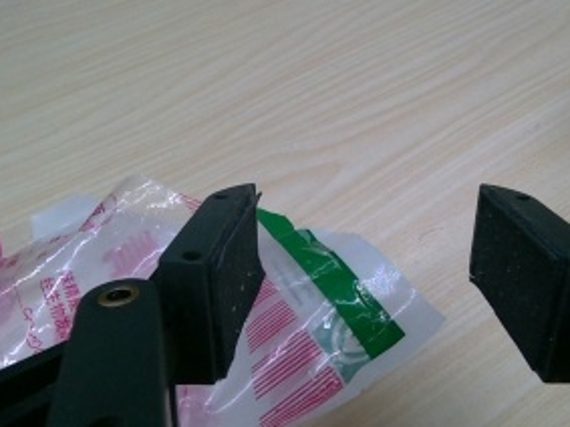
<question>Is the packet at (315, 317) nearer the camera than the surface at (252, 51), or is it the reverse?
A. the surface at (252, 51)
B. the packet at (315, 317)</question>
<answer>B.</answer>
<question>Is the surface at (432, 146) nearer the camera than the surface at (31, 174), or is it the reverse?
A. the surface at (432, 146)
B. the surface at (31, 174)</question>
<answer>A.</answer>
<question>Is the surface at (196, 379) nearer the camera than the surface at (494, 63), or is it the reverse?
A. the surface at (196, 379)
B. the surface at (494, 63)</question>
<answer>A.</answer>
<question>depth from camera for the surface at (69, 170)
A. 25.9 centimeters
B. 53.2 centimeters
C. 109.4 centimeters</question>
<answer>A.</answer>
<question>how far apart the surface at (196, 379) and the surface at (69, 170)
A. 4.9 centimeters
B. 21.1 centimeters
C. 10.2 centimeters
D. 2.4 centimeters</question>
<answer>B.</answer>
